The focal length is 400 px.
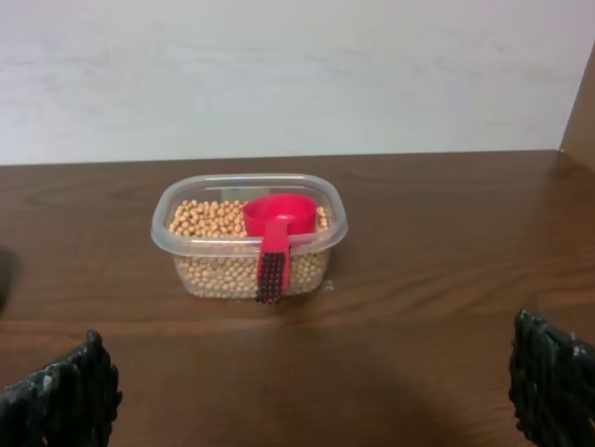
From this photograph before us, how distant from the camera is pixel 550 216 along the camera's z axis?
19.23 inches

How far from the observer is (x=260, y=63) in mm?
547

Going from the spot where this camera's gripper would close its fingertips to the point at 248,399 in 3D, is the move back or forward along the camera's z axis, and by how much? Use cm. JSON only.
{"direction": "forward", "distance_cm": 17.8}

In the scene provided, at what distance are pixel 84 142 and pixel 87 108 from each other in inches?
1.95

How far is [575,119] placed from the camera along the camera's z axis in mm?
637

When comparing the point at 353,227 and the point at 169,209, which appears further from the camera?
the point at 353,227

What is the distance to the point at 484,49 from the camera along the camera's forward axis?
1.888ft

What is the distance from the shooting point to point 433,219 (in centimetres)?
47.6

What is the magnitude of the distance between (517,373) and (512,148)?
675 millimetres

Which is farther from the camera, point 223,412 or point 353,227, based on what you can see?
point 353,227

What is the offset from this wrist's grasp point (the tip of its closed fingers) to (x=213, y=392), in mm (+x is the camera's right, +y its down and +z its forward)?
(-58, 82, 181)

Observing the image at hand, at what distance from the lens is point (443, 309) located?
13.69 inches

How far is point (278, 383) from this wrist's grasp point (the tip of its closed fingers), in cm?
20.4

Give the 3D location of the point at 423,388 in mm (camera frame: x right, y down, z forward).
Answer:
(88, 115, 281)

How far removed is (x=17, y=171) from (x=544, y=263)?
669mm

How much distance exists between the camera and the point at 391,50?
22.08 inches

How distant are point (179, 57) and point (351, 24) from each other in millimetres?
234

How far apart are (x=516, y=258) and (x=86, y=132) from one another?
0.569m

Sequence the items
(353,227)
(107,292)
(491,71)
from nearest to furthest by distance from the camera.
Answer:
1. (107,292)
2. (353,227)
3. (491,71)

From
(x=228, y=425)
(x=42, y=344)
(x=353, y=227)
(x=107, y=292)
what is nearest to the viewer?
(x=228, y=425)

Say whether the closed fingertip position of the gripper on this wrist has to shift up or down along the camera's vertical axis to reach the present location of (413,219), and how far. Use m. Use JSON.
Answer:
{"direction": "up", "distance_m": 0.039}

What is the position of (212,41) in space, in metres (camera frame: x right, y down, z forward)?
(-0.111, -0.238, 0.525)

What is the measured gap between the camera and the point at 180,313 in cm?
33.7

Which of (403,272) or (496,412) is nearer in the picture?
(496,412)

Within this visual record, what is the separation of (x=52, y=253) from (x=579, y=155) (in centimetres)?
74.5

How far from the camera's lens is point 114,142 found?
57.7cm

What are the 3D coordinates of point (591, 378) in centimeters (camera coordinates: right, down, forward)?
(5.0, 2.6, 6.8)
